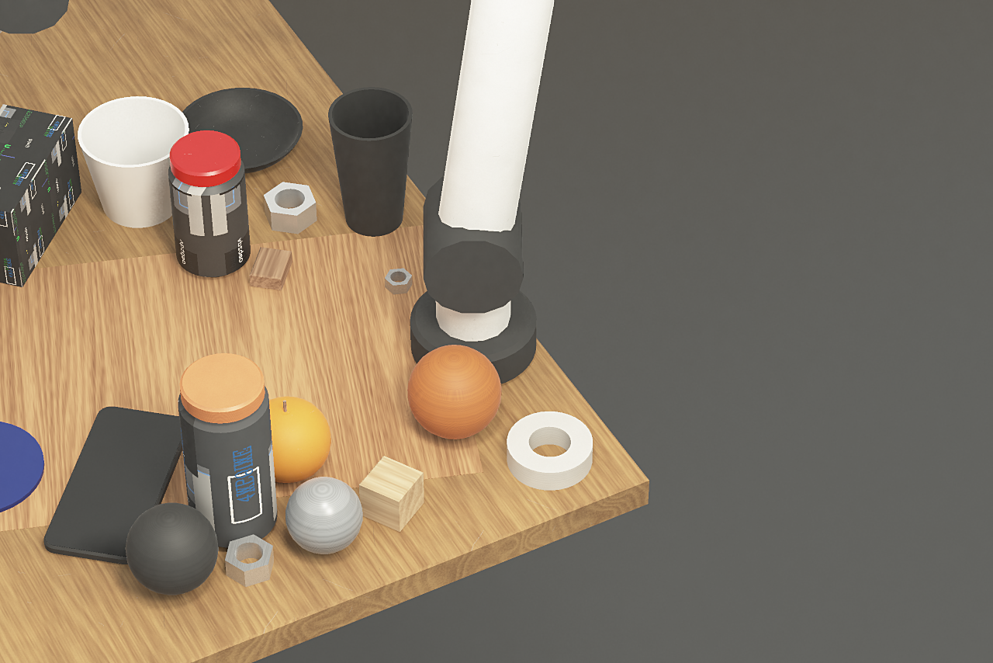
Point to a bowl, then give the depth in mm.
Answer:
[249,123], 2570 mm

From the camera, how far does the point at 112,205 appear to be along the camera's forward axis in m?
2.46

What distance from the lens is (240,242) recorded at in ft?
7.94

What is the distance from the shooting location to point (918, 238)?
3611 millimetres

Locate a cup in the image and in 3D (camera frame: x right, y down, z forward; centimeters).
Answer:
(371,157), at (-9.9, -13.9, 240.2)

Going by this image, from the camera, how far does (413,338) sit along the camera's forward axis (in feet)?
7.70

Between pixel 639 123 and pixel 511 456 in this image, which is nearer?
pixel 511 456

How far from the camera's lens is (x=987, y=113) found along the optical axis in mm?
3782

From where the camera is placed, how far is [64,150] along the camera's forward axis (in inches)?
96.65

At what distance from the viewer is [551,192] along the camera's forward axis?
3.67 metres

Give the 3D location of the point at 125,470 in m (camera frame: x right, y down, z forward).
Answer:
(-0.280, 0.105, 2.268)

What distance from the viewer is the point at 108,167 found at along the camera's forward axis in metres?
2.42

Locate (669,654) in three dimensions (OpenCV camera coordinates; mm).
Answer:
(180, 336, 3140)

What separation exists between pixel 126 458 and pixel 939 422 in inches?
53.32

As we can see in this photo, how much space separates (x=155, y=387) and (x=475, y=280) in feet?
0.90

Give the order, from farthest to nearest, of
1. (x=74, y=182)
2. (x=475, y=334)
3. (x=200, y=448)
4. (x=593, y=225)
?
(x=593, y=225) → (x=74, y=182) → (x=475, y=334) → (x=200, y=448)

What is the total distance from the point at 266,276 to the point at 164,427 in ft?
0.59

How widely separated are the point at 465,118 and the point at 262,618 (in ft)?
1.28

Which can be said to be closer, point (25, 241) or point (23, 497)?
point (23, 497)
